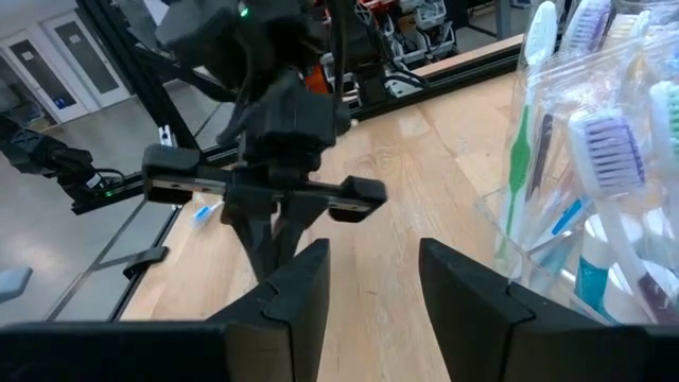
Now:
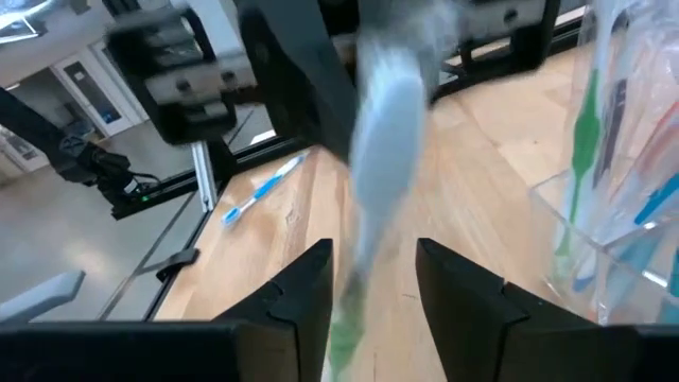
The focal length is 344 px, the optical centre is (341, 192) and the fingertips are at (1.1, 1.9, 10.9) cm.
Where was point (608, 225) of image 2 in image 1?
[534, 234]
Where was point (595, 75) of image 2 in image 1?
[526, 110]
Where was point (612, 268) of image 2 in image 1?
[533, 272]
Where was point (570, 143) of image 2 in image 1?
[507, 164]
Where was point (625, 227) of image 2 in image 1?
[546, 236]
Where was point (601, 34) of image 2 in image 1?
[531, 74]
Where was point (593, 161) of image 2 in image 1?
[525, 180]
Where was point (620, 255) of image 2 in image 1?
[542, 259]
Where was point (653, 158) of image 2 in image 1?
[568, 181]
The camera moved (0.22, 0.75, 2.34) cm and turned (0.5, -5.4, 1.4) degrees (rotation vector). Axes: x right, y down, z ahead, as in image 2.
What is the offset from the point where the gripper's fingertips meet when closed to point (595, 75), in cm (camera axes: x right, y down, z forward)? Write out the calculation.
In image 1: (526, 110)
Lens distortion: small
Corrected for the turn = (526, 110) rotated by (-0.5, 5.4, -1.4) degrees = (567, 103)
Disparity in x = 567 - 595 = -28 px
Pixels from centre = 567 - 341 = 226 px
Depth = (focal length * move right - pixels from centre * move ahead) / disparity = (344 * 0.22 - 226 * 2.34) / (-28) = (75.68 - 528.84) / (-28) = -453.16 / (-28) = 16.2 cm
Right of the camera ≈ 12.2 cm
Down from the camera ≈ -5.6 cm
Offset = (right, down, depth) - fingertips = (12.2, -5.6, 16.2) - (1.1, 1.9, 10.9) = (11.1, -7.5, 5.3) cm
Between the fingers? no
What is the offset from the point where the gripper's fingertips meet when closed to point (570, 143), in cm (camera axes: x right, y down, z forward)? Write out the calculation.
In image 1: (507, 164)
Lens distortion: small
Corrected for the turn = (507, 164) rotated by (-0.5, 5.4, -1.4) degrees = (548, 161)
Disparity in x = 548 - 570 = -22 px
Pixels from centre = 548 - 341 = 207 px
Depth = (focal length * move right - pixels from centre * move ahead) / disparity = (344 * 0.22 - 207 * 2.34) / (-22) = (75.68 - 484.38) / (-22) = -408.7 / (-22) = 18.6 cm
Right of the camera ≈ 12.6 cm
Down from the camera ≈ -2.7 cm
Offset = (right, down, depth) - fingertips = (12.6, -2.7, 18.6) - (1.1, 1.9, 10.9) = (11.5, -4.6, 7.7) cm
Between the fingers? no
